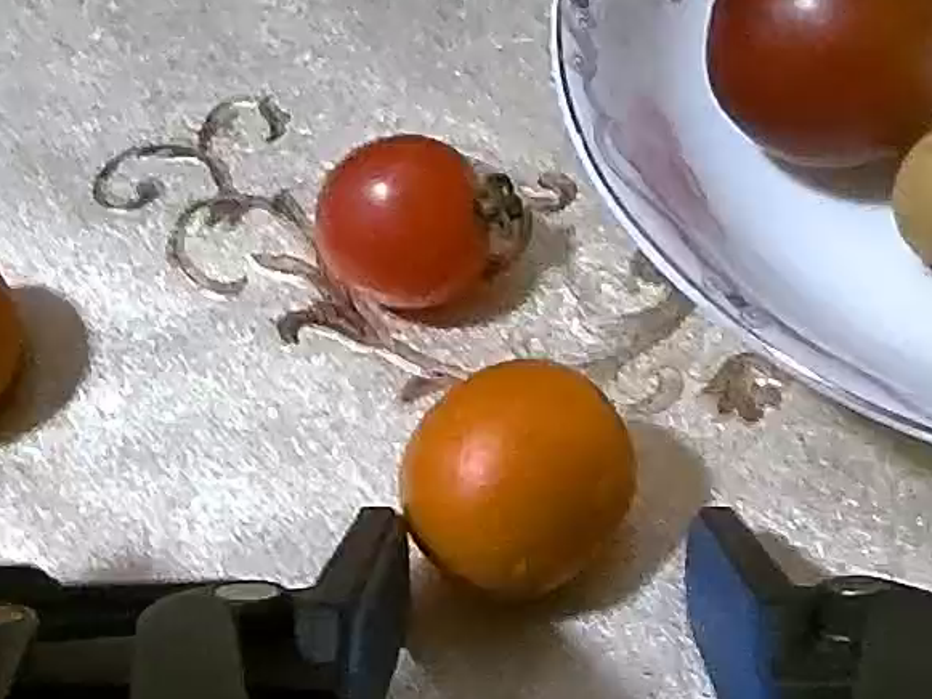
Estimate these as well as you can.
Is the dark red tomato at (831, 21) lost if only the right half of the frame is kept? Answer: No.
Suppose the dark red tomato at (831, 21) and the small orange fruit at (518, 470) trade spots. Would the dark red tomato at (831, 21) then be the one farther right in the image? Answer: No.
